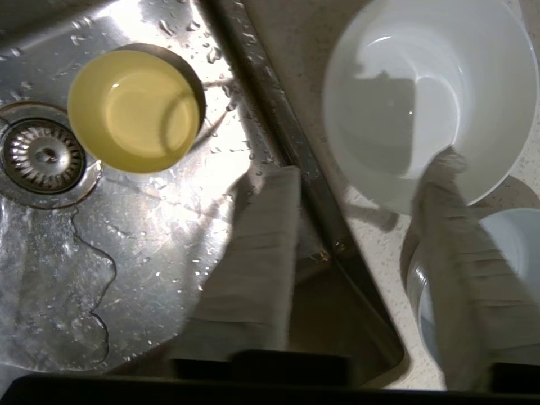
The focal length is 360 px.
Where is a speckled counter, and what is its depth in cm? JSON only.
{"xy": [376, 236], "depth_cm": 26.0}
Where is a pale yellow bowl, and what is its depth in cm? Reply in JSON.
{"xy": [134, 109], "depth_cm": 39.5}
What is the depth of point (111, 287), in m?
0.449
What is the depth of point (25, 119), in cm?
38.8
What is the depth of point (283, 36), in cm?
21.5
